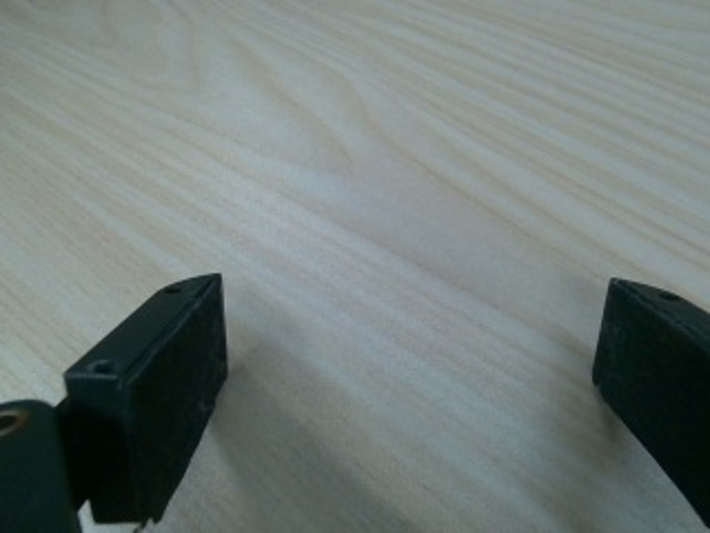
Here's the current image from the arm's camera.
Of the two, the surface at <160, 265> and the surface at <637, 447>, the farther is the surface at <160, 265>.
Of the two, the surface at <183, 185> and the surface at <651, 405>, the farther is the surface at <183, 185>.
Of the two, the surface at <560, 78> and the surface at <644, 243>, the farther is the surface at <560, 78>.
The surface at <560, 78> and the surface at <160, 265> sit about 12.9 cm from each other.
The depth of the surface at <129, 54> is 15.5 cm.
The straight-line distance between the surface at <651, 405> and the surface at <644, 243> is 5.9 cm.
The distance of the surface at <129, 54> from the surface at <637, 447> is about 17.6 cm.
